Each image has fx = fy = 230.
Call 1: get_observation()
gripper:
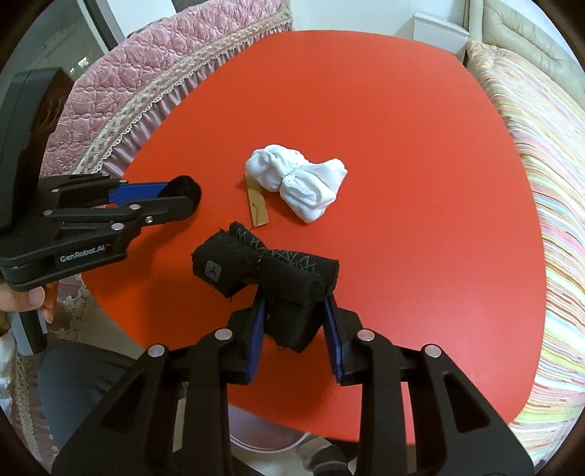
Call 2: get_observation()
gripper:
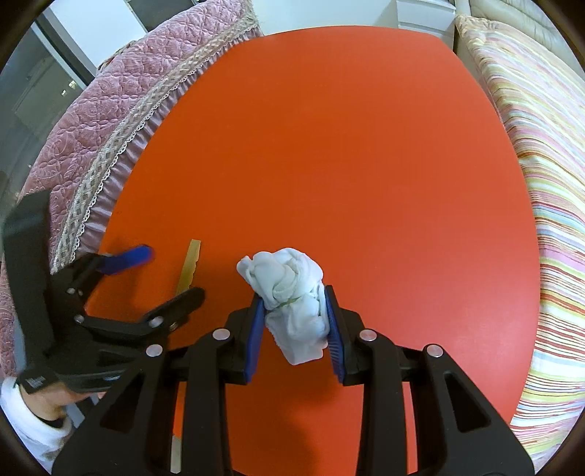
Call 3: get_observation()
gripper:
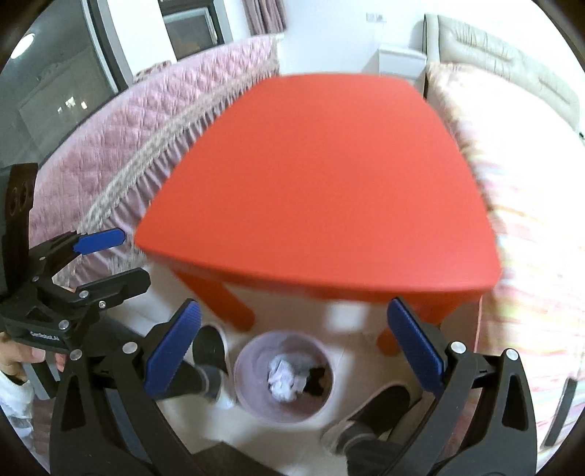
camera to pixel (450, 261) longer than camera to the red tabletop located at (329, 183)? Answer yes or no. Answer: No
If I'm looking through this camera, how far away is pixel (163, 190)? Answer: ~0.347 m
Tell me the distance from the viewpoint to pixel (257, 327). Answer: ~0.655 m
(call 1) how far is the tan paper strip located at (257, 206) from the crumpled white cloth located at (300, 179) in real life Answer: ~0.047 m
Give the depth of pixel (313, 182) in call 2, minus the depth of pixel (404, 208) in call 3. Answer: -0.061 m
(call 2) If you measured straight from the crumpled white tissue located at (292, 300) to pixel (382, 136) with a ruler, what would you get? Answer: ~0.174 m
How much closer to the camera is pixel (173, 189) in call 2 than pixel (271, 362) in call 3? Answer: 0.315 m
